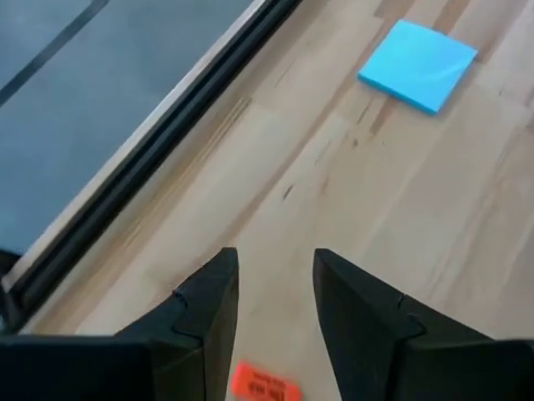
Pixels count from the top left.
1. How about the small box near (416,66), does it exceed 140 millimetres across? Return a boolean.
false
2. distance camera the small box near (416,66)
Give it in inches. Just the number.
12.9
